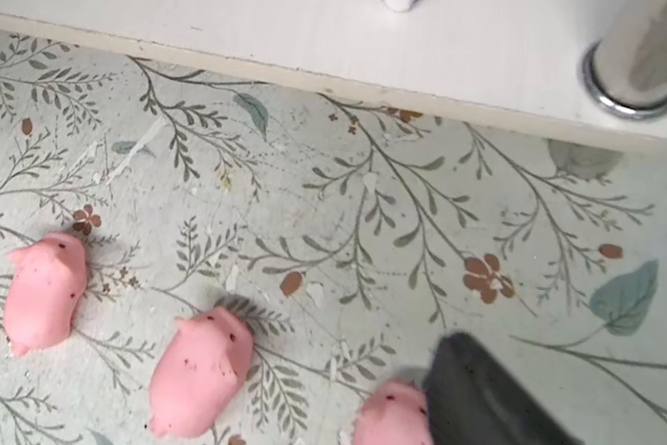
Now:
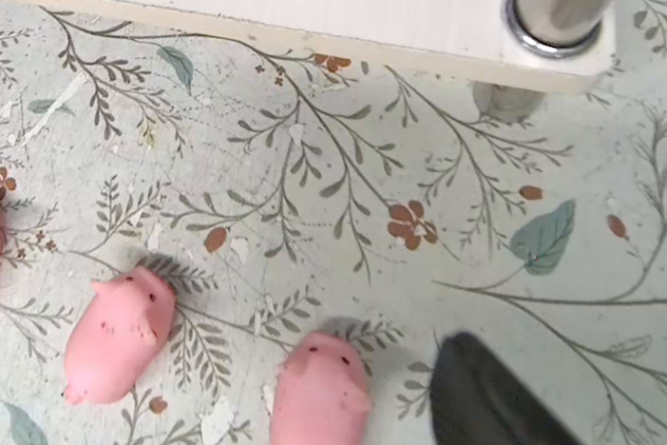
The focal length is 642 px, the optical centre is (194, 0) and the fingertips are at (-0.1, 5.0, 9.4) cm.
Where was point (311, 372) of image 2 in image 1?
[388, 420]
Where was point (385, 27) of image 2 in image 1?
[460, 84]
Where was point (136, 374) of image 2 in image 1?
[216, 411]
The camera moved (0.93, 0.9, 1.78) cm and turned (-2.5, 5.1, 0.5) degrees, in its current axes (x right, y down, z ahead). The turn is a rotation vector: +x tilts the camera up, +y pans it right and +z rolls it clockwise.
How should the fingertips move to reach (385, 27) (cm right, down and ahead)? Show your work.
Match in image 1: (460, 84)
Lens distortion: small, but non-square pixels can throw off triangulation
Depth ~ 22.9 cm
Right of the camera = (x - centre x) * depth / focal length = (385 - 194) * 22.9 / 642 = 6.8 cm
Down from the camera = (y - centre y) * depth / focal length = (27 - 0) * 22.9 / 642 = 1.0 cm
Offset = (right, down, depth) - fingertips = (6.8, 1.0, 22.9) - (-0.1, 5.0, 9.4) = (6.9, -4.0, 13.5) cm
Would the fingertips close on that exact spot? no
